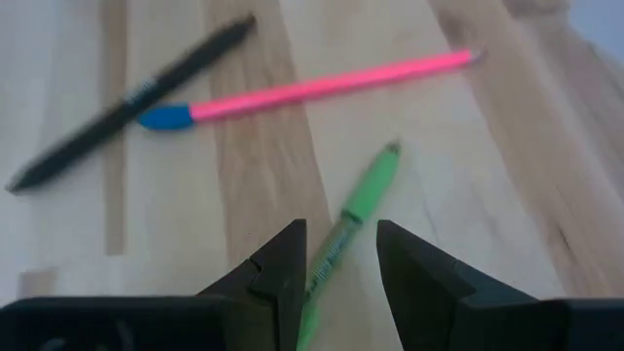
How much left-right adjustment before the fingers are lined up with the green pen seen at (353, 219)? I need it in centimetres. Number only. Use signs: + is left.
-0.7
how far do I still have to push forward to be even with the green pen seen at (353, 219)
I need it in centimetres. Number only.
2.4
